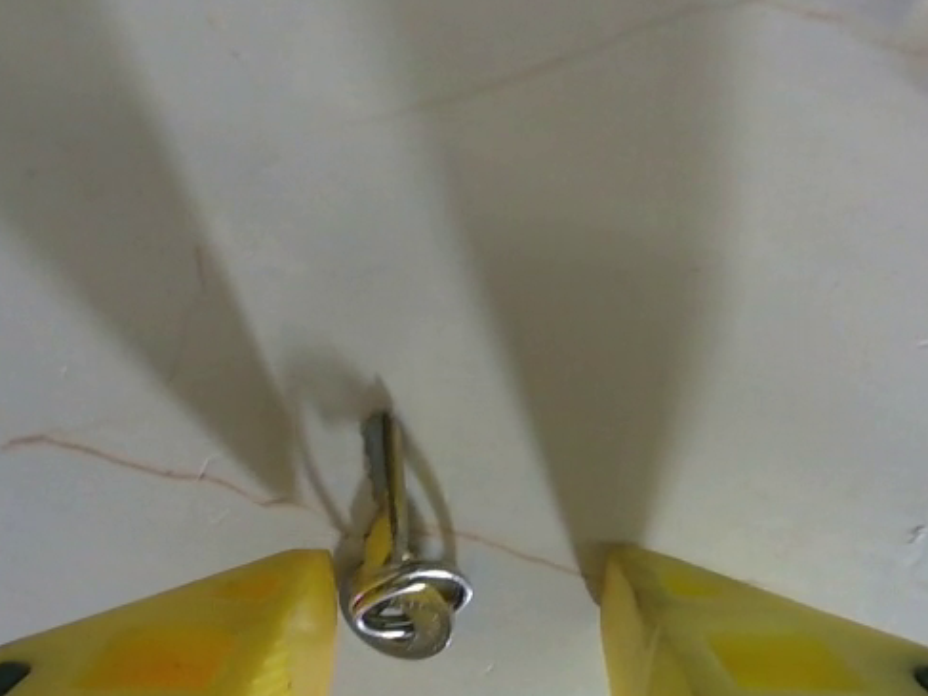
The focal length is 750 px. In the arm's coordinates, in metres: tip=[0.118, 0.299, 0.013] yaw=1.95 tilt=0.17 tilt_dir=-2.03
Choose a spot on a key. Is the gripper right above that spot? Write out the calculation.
Key: at (397, 553)
Spot straight below the gripper: (470, 587)
Error right in the image: about -0.009 m
Error up in the image: about 0.006 m
Image right, in the arm's axes = (cos(yaw), sin(yaw)) = (cos(1.95), sin(1.95)) = (-0.370, 0.929)
Image up, in the arm's axes = (-sin(yaw), cos(yaw)) = (-0.929, -0.370)
Move = error right * image right + error up * image up = -0.009 * (-0.370, 0.929) + 0.006 * (-0.929, -0.370) = (-0.002, -0.011) m
New position = tip + move = (0.118, 0.299) + (-0.002, -0.011) = (0.116, 0.288) m
Length of the move = sqrt((-0.002)^2 + (-0.011)^2) = 0.011 m
Lined up (within 0.02 m)? 0.011 < 0.02, so yes
